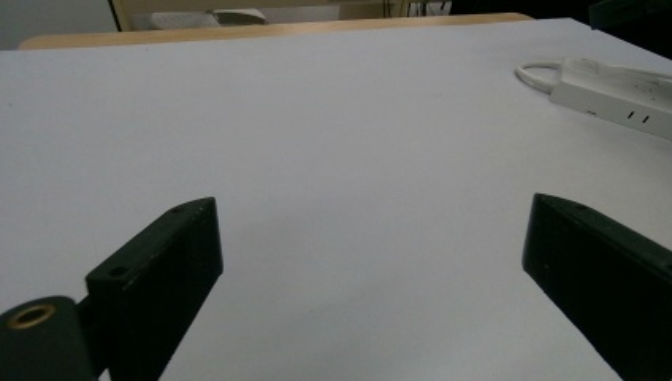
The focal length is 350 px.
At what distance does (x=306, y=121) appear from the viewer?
289 mm

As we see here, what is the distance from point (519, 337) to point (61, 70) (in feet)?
1.349

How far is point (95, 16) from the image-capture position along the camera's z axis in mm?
1159

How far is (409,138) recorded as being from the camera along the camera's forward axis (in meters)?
0.284

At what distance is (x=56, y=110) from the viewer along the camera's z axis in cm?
26.8

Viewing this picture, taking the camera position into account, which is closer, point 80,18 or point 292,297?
point 292,297

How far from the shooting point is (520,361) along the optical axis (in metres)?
0.160

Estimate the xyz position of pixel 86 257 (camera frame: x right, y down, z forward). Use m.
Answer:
(-0.130, 0.035, 0.178)

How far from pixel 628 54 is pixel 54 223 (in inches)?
27.14

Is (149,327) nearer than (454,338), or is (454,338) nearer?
(149,327)

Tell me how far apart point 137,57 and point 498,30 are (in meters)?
0.490

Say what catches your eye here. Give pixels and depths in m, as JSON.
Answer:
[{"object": "strip", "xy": [612, 89], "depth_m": 0.341}]

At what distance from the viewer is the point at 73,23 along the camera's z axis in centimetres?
114.2

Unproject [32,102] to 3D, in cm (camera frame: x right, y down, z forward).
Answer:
(-24.1, -7.0, 27.1)

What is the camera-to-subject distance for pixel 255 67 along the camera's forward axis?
35.2 centimetres

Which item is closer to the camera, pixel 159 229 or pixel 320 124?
pixel 159 229

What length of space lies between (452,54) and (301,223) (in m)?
0.335

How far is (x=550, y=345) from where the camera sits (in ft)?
0.548
